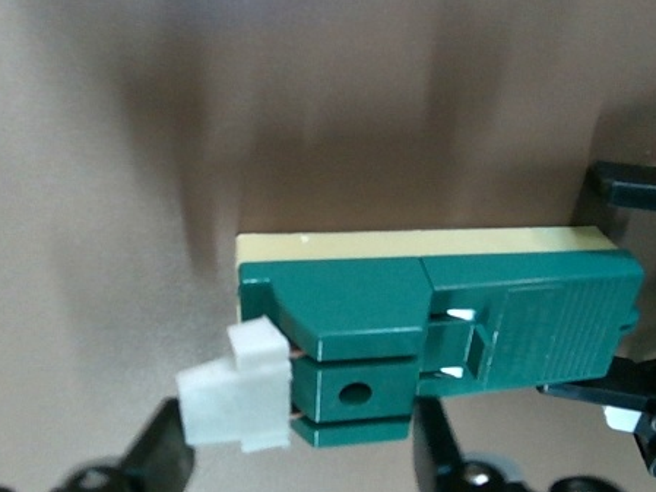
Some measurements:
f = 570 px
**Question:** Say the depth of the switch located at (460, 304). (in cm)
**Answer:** 15.2cm

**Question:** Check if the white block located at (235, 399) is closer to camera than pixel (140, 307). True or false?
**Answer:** true

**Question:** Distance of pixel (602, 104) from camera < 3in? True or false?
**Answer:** false

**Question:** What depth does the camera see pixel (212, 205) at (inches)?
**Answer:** 6.4in

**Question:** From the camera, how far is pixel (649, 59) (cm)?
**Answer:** 15.9cm

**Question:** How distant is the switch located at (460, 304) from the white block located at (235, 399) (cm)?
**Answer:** 6.3cm

